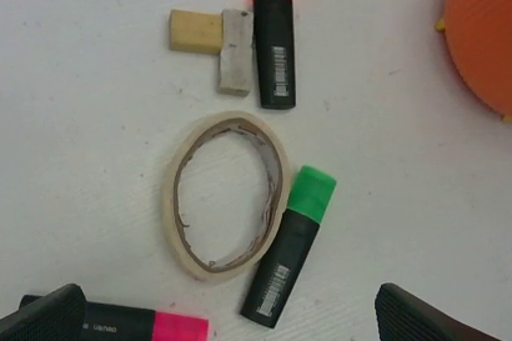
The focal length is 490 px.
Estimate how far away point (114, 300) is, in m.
0.285
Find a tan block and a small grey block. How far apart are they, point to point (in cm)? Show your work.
Tan block: at (194, 30), depth ≈ 30.2 cm
Small grey block: at (236, 53), depth ≈ 30.9 cm
Difference across the image ≈ 2.9 cm
Depth difference = 30.9 - 30.2 = 0.7 cm
Distance = √(difference across the image² + depth difference²) = √(2.9² + 0.7²) = 3.0 cm
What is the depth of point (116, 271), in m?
0.287
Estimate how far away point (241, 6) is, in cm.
32.6
